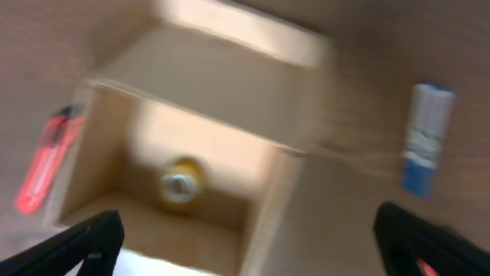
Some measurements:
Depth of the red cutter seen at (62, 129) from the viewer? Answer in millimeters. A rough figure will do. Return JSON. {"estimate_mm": 313}
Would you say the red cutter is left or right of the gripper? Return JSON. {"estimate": "left"}
